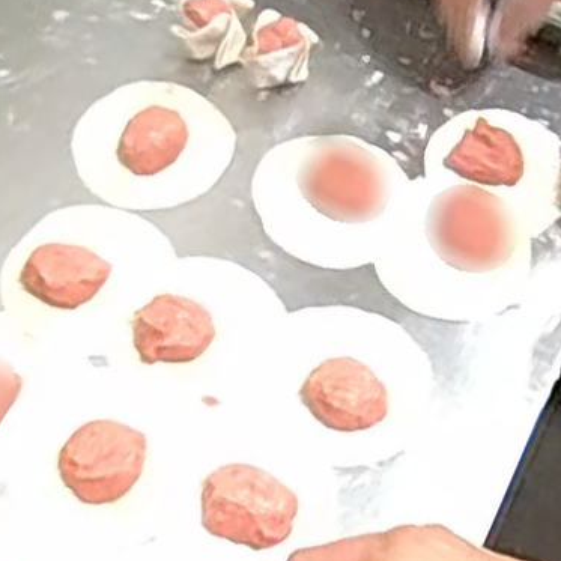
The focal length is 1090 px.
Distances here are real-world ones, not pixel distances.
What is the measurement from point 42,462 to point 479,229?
0.809 feet

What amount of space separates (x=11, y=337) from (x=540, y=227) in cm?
27.6

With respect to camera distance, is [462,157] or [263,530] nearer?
[263,530]

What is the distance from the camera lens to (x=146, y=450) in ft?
1.615

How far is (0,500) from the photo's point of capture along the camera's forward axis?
483mm

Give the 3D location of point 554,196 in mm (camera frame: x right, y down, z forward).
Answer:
(148, -46, 584)

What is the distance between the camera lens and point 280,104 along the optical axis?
611 mm

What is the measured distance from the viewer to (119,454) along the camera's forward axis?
0.481 meters

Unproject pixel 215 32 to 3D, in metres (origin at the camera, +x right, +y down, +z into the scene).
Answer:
(-0.036, -0.139, 0.605)

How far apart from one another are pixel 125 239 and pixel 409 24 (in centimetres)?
22.0

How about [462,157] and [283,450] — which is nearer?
[283,450]

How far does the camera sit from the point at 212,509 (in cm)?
47.4

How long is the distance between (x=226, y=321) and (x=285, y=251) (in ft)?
0.161

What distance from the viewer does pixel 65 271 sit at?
1.717ft

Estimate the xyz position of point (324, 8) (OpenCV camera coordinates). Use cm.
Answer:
(2.6, -16.2, 64.2)

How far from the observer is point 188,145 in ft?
1.906

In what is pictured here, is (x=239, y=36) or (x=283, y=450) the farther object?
(x=239, y=36)

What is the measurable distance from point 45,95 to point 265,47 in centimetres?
12.4

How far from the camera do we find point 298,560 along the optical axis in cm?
42.5

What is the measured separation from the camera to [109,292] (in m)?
0.539

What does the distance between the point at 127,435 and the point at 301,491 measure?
0.082m
